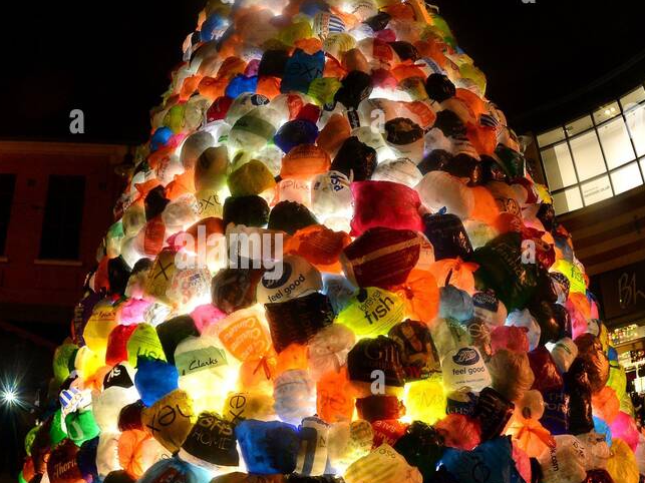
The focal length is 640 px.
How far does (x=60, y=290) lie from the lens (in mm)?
12291

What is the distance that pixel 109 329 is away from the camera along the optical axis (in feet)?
9.87

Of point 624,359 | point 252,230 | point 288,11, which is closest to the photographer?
point 252,230

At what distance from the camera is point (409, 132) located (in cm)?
321

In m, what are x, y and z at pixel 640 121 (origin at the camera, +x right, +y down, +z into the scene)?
(6.03, -2.25, 13.70)

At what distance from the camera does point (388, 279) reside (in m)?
2.68

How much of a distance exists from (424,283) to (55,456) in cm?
183

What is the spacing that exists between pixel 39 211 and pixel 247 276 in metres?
11.7

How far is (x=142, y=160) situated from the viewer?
394 cm

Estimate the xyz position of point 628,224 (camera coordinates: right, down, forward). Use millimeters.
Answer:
(5785, -260, 13423)

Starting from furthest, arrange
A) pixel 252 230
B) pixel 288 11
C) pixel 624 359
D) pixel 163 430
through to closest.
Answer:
pixel 624 359, pixel 288 11, pixel 252 230, pixel 163 430

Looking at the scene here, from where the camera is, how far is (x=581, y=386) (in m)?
3.12

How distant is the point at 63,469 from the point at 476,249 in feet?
7.07

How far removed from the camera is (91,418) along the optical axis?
112 inches

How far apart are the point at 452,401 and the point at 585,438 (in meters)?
0.81

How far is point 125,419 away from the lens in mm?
2566

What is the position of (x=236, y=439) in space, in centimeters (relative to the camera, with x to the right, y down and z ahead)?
(-33, 77, 239)

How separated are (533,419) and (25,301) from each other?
1165 cm

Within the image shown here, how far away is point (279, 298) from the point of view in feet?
8.56

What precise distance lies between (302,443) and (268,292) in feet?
2.07

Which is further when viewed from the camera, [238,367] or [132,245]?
[132,245]

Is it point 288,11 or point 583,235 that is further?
point 583,235

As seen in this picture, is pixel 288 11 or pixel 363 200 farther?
pixel 288 11
